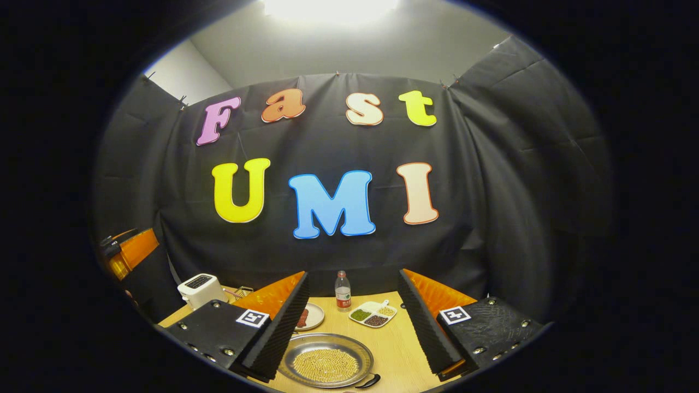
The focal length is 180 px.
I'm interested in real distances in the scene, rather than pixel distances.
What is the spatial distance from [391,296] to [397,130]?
0.879 m

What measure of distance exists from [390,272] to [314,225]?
1.388 feet

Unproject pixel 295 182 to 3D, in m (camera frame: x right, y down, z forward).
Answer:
(-0.234, -0.089, 0.718)

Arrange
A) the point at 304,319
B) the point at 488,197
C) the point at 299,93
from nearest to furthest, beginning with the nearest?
the point at 304,319
the point at 488,197
the point at 299,93

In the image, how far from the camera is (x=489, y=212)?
609 millimetres

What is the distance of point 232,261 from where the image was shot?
26.35 inches

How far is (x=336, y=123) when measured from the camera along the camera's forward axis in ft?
2.423

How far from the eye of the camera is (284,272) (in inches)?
27.67

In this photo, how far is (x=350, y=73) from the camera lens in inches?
30.35

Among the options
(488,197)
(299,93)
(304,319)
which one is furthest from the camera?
(299,93)

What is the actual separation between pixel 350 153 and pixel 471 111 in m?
0.724

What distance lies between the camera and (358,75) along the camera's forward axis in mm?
774

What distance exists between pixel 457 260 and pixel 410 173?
535 mm

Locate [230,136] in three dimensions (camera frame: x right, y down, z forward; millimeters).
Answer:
(-619, -376, 685)

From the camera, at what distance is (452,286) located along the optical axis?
66.5 centimetres

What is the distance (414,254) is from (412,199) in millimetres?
284

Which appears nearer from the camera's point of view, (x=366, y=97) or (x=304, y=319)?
(x=304, y=319)

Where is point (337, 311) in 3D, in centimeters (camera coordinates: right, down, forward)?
(-5.3, 53.0, 59.3)

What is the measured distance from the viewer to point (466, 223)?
712 millimetres

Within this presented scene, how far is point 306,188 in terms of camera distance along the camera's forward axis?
721 millimetres

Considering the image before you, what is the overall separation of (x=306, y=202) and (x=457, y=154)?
777mm

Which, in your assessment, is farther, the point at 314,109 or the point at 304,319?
the point at 314,109

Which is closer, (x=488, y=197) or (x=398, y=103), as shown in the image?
(x=488, y=197)
